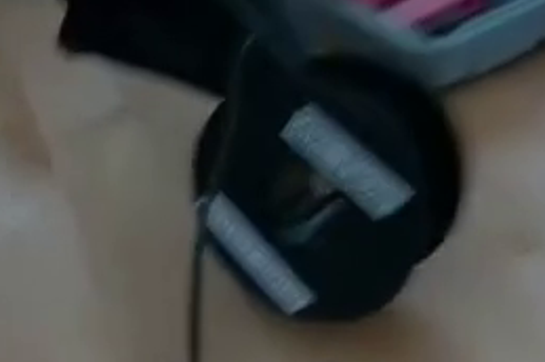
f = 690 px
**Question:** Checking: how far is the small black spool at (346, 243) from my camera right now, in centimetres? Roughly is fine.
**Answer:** Seen from the camera, the small black spool at (346, 243) lies at a depth of 17 centimetres.

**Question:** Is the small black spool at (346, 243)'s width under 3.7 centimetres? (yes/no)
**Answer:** No

